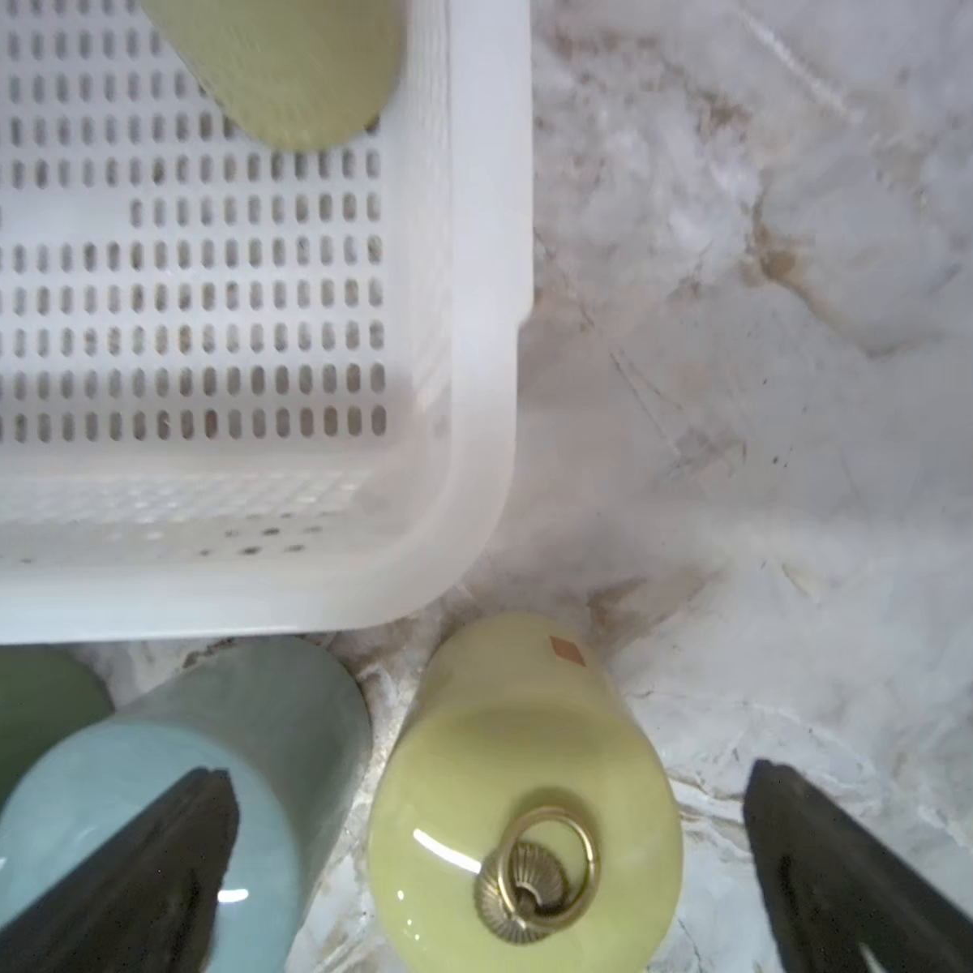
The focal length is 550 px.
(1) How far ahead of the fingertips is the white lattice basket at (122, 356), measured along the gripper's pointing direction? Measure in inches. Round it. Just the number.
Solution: 6
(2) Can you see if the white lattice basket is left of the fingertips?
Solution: Yes.
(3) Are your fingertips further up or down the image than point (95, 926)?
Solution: Up.
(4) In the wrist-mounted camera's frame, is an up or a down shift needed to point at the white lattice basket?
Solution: up
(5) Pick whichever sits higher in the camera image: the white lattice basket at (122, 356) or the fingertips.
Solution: The white lattice basket at (122, 356).
